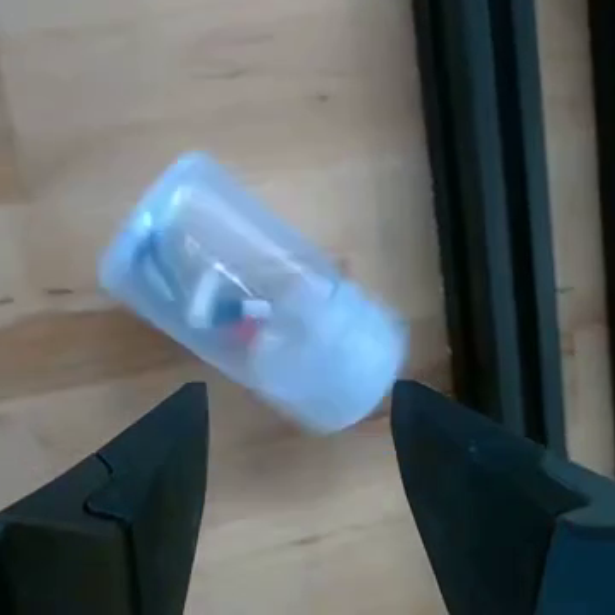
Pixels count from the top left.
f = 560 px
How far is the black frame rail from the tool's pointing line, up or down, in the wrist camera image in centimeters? up: 2.4
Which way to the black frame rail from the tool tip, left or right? right
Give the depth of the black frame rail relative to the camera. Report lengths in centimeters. 13.5
